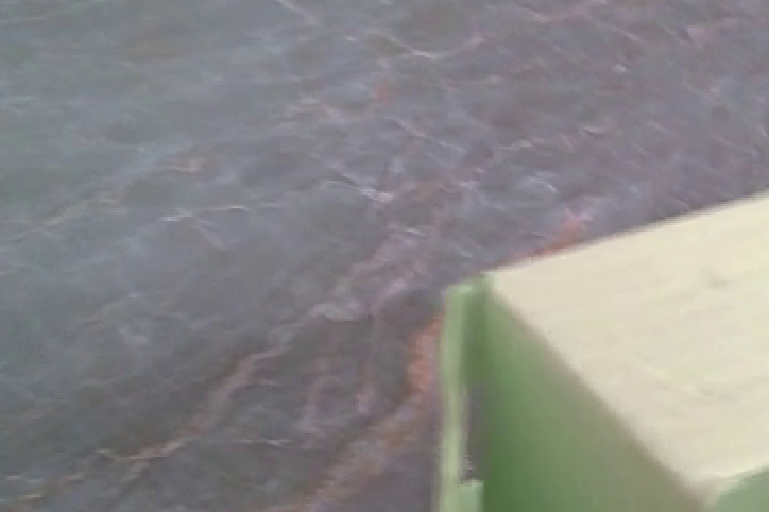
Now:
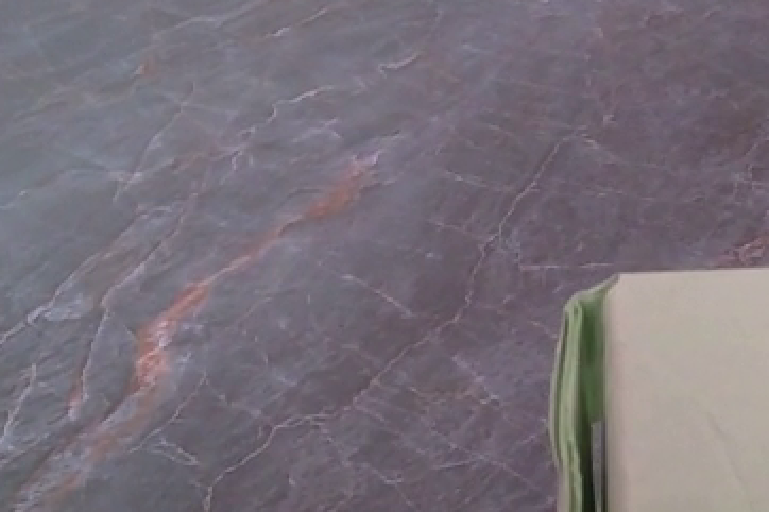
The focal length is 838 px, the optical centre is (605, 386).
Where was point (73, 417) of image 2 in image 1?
[362, 410]
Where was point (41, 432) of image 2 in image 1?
[338, 419]
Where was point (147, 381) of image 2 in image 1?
[420, 388]
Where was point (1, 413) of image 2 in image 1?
[301, 397]
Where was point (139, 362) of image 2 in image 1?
[410, 369]
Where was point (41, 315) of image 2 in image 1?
[322, 313]
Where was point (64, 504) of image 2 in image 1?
[367, 487]
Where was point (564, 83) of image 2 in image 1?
[737, 174]
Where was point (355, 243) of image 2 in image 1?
hidden
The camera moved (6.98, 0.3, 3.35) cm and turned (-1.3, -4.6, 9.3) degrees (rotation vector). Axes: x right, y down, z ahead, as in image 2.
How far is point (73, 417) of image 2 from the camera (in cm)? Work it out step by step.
Match in image 1: (362, 410)
Lens distortion: small
Corrected for the turn = (362, 410) rotated by (1.3, 4.6, -9.3) degrees = (439, 424)
Shift in x = 439 - 73 = 366 px
Pixels from centre = 439 - 605 = -166 px
Depth = (focal length * move right - pixels from centre * move ahead) / shift = (838 * 6.98 - (-166) * 3.35) / 366 = (5849.24 - (-556.1)) / 366 = 6405.34 / 366 = 17.5 cm
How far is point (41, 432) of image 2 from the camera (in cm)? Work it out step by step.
Match in image 1: (338, 419)
Lens distortion: small
Corrected for the turn = (338, 419) rotated by (1.3, 4.6, -9.3) degrees = (417, 436)
Shift in x = 417 - 41 = 376 px
Pixels from centre = 417 - 605 = -188 px
Depth = (focal length * move right - pixels from centre * move ahead) / shift = (838 * 6.98 - (-188) * 3.35) / 376 = (5849.24 - (-629.8)) / 376 = 6479.04 / 376 = 17.2 cm
